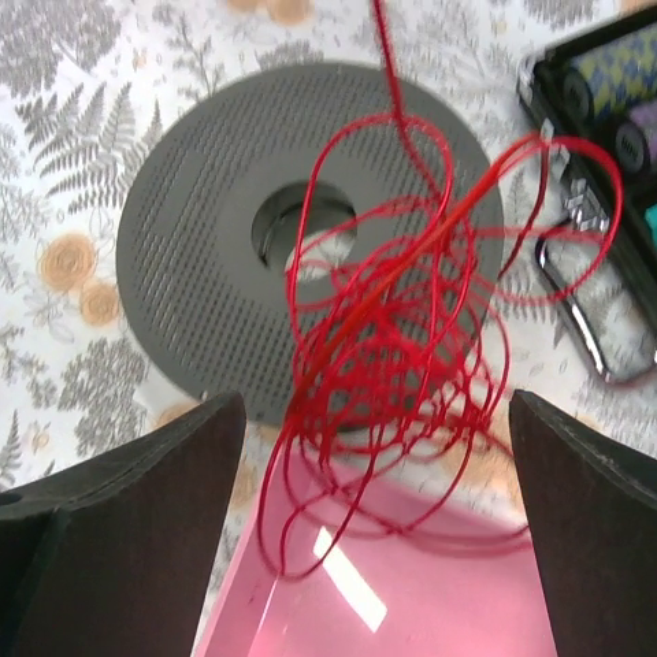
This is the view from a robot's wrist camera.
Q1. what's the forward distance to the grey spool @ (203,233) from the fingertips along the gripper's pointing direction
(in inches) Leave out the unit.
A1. 5.3

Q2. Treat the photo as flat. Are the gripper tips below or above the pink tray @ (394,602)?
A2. above

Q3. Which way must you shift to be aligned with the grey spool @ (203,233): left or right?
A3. left

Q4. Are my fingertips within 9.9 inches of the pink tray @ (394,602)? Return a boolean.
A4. true

